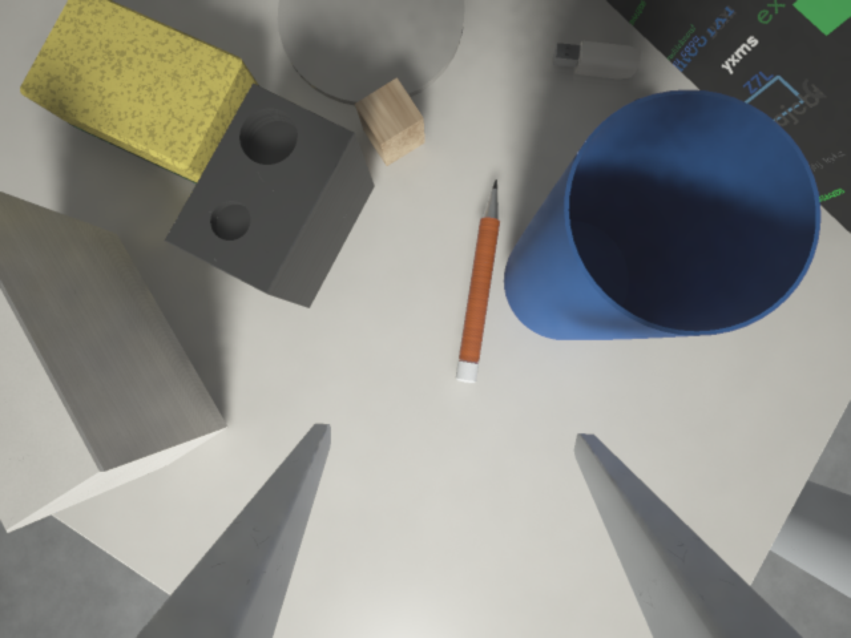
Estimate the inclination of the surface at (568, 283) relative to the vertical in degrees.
0°
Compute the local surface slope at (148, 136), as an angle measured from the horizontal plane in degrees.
0°
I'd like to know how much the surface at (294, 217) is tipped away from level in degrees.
0°
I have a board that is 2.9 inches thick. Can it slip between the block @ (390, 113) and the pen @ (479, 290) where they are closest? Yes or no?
no
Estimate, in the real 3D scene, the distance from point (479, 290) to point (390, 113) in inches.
3.7 inches
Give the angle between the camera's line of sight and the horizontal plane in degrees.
85°
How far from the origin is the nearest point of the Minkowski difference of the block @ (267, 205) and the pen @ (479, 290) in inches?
2.3 inches
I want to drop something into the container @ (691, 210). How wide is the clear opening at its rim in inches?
2.4 inches
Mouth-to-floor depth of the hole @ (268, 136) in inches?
0.4 inches
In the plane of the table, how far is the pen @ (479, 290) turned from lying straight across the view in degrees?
81°
